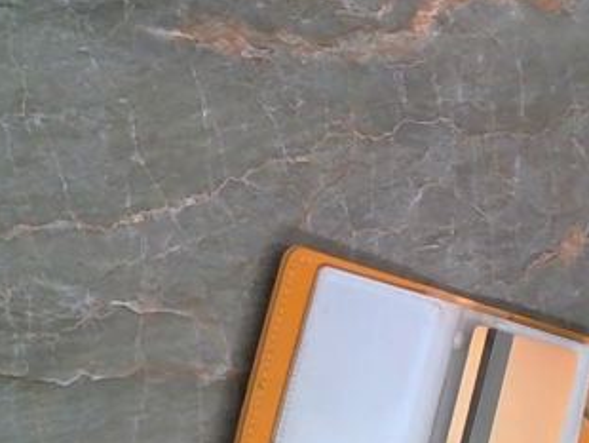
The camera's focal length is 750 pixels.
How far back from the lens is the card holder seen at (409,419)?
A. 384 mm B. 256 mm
B
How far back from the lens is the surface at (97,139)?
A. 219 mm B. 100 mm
A
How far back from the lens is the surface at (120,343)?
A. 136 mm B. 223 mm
B
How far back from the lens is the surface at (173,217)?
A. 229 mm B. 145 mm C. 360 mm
A
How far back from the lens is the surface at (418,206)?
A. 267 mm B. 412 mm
A
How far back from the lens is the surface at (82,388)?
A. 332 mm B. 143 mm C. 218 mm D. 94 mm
C
